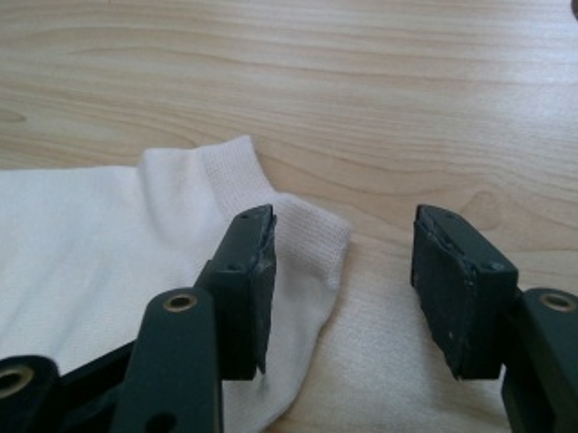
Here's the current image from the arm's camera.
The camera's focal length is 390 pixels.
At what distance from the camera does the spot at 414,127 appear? In this image, the depth of the spot at 414,127 is roughly 136 millimetres.
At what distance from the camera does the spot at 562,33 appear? In this image, the depth of the spot at 562,33 is roughly 142 millimetres.
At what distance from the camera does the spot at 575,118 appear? In this image, the depth of the spot at 575,118 is roughly 122 millimetres.
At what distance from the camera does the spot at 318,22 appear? In this image, the depth of the spot at 318,22 is roughly 180 millimetres.
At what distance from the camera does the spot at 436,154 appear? In this image, the depth of the spot at 436,154 is roughly 128 millimetres.
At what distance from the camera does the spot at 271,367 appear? In this image, the depth of the spot at 271,367 is roughly 96 millimetres.
